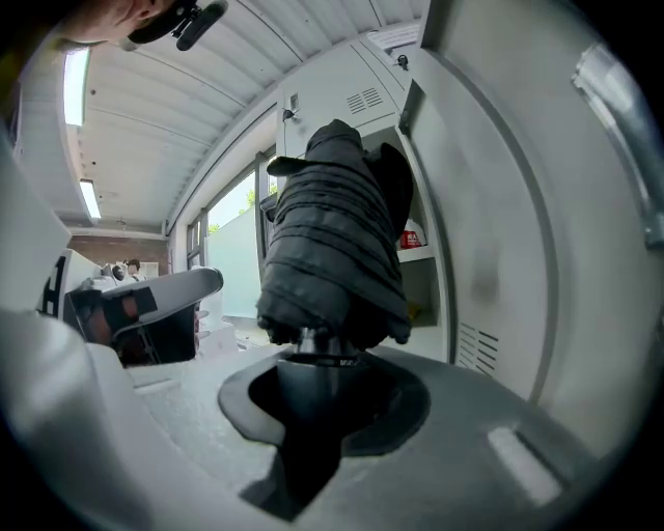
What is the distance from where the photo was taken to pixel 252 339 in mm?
1482

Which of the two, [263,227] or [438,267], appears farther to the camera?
[263,227]

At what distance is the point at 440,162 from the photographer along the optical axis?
0.490 ft

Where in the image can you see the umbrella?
(332, 244)

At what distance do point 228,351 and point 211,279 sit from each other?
130.0 centimetres

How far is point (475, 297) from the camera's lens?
133 mm

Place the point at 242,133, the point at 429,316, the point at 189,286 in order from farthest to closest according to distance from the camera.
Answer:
1. the point at 242,133
2. the point at 429,316
3. the point at 189,286

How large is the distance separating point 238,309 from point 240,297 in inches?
7.40

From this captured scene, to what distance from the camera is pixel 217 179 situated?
1.673m

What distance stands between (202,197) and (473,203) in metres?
2.963

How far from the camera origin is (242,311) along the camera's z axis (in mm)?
1682

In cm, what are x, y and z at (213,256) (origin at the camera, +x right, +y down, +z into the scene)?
(-178.8, -9.8, 204.2)

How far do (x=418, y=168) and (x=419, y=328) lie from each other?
1.339 feet

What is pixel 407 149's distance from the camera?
19.8cm

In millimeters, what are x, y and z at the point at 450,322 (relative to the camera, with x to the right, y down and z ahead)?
(168, 83, 183)

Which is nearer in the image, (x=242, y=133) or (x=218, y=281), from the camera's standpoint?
(x=218, y=281)

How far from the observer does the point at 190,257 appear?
8.364ft

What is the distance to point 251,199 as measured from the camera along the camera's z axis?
161.2cm
